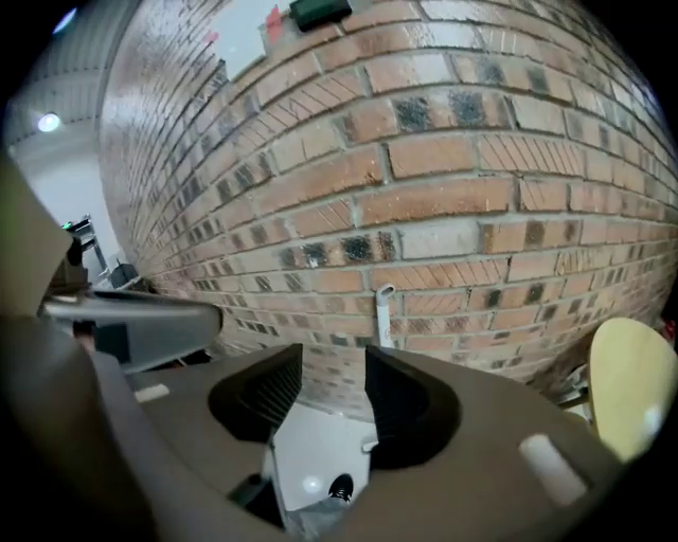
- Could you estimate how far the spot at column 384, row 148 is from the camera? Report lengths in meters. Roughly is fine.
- about 0.18 m
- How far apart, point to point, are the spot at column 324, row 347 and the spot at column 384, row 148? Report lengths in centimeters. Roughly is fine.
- about 48 cm
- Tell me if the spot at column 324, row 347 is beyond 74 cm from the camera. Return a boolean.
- false
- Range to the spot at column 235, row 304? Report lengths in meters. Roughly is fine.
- about 0.49 m
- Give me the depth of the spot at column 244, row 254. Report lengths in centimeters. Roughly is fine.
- about 36 cm
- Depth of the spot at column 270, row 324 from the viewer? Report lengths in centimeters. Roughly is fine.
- about 47 cm
